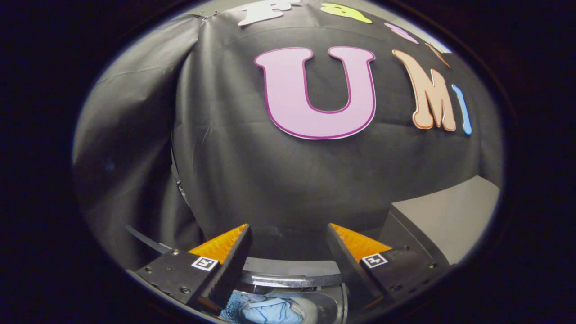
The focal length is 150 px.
<question>Estimate depth: the spot at 174,167. [cm] No need to be exact.</question>
<answer>26 cm</answer>
<question>Estimate depth: the spot at 361,175. [cm] No need to be exact.</question>
<answer>23 cm</answer>
<question>Estimate depth: the spot at 282,68. [cm] No need to be exact.</question>
<answer>18 cm</answer>
<question>Estimate depth: the spot at 174,215. [cm] No need to be exact.</question>
<answer>25 cm</answer>
